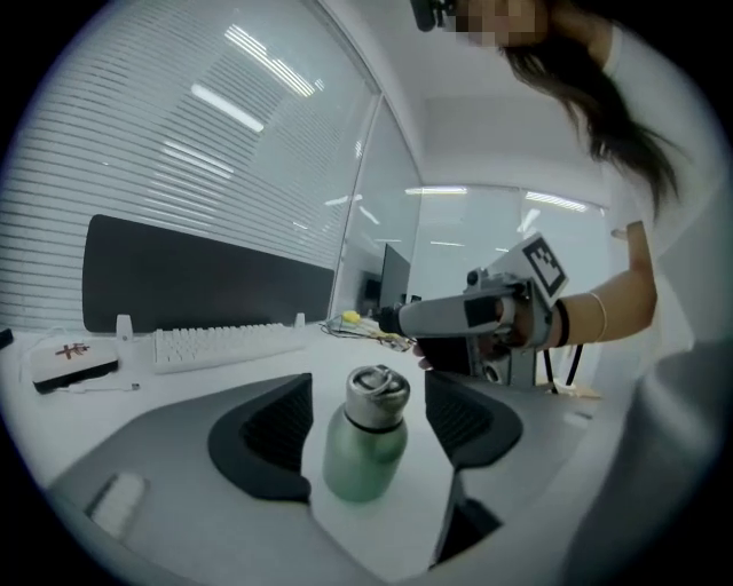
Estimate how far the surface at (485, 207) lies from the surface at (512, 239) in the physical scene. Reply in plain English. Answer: Approximately 0.47 m.
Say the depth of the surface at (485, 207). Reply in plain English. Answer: 1.63 m.
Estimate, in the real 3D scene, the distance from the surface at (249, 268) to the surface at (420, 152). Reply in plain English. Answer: Estimated: 2.07 m.
